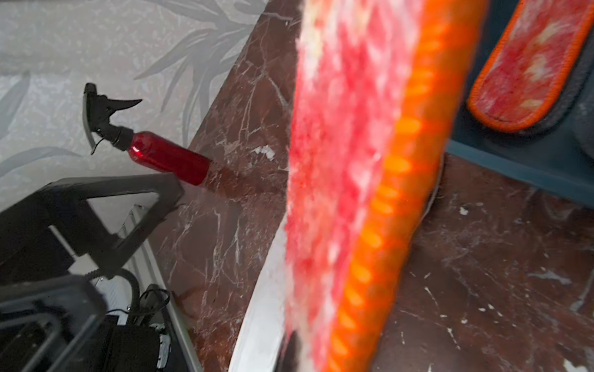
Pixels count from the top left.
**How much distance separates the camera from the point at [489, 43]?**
262 mm

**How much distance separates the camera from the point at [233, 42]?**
668 mm

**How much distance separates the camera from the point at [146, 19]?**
578 mm

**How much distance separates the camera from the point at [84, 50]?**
554 mm

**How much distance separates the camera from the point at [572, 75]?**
220 mm

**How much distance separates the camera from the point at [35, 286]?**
117 mm

